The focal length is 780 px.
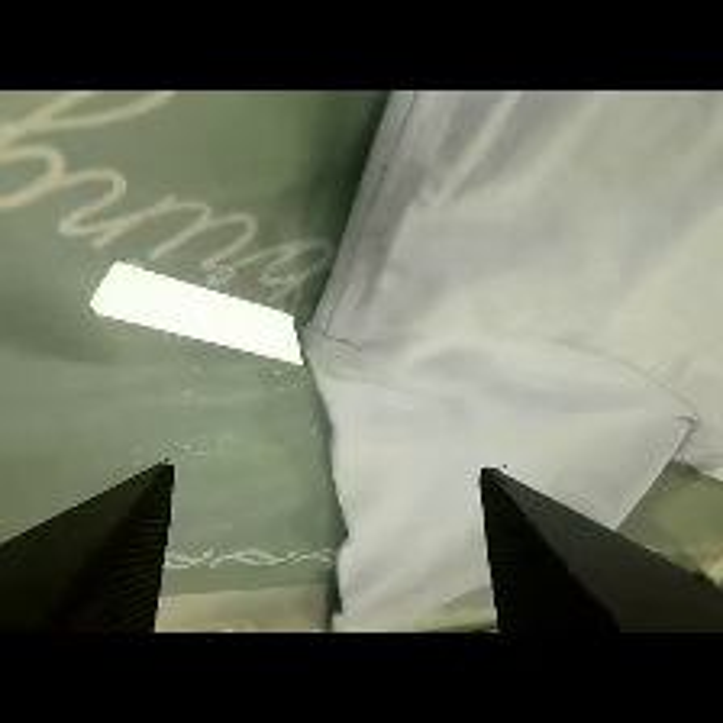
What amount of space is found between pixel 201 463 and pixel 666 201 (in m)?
0.156

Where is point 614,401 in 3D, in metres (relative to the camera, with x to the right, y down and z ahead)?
(0.111, 0.011, 0.309)

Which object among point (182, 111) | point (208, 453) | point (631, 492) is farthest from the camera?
point (631, 492)

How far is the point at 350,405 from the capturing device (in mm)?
234

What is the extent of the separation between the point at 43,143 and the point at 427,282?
4.05 inches

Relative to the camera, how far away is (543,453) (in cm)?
31.5

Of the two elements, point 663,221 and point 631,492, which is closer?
point 663,221

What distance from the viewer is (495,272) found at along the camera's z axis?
216 millimetres

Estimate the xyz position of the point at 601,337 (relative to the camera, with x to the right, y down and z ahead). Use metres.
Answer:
(0.091, -0.013, 0.267)

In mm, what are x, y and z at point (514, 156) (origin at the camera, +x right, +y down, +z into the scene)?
(43, -52, 186)

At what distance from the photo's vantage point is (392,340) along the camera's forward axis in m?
0.218

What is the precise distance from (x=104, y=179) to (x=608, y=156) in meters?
0.127

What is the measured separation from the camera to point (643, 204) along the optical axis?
0.222m

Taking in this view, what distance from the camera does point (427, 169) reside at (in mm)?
177

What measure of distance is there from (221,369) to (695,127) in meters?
0.142

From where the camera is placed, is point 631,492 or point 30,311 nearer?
point 30,311

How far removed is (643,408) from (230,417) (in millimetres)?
190

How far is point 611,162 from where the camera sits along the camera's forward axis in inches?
8.00

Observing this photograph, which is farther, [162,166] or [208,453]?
[208,453]

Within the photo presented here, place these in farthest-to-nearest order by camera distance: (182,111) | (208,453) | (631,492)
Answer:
(631,492) > (208,453) > (182,111)

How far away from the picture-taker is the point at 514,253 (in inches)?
8.36

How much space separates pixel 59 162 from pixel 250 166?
0.038 m

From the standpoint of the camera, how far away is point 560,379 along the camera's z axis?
27.5 centimetres
